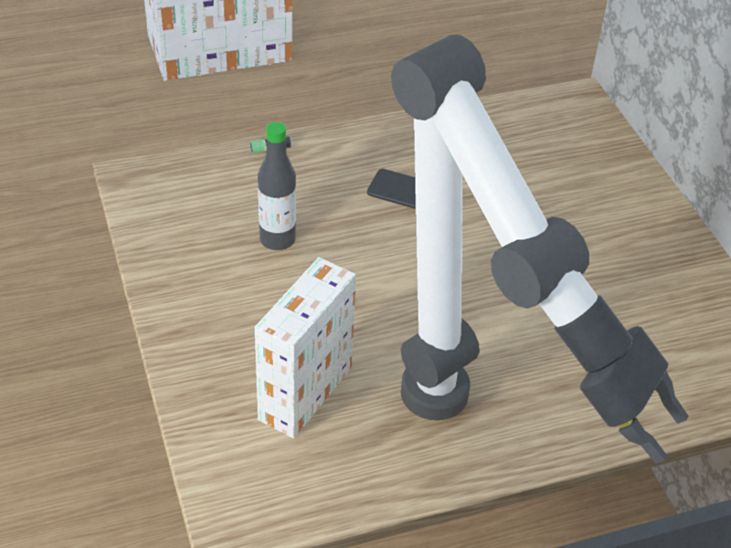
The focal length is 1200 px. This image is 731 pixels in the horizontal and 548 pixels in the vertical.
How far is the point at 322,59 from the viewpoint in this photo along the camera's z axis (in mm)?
3378

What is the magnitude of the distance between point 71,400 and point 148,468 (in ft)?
0.800

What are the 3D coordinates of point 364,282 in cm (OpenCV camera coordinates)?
(-0.2, 1.4, 192.5)

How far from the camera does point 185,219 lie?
2010mm

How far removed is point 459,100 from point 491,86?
78.29 inches

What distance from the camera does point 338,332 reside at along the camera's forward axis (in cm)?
168.9

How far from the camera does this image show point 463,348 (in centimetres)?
167.4

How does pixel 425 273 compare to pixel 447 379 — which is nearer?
pixel 425 273

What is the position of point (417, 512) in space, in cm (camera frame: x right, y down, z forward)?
(7.0, 32.3, 162.6)

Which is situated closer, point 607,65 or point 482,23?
point 607,65

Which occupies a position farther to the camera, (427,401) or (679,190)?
(679,190)

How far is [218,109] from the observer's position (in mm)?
3203

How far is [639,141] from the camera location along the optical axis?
2207mm

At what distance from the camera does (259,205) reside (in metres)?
1.918

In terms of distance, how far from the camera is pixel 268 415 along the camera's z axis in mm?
1701

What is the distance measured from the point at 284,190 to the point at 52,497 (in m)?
0.870

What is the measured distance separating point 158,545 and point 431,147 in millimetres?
1159
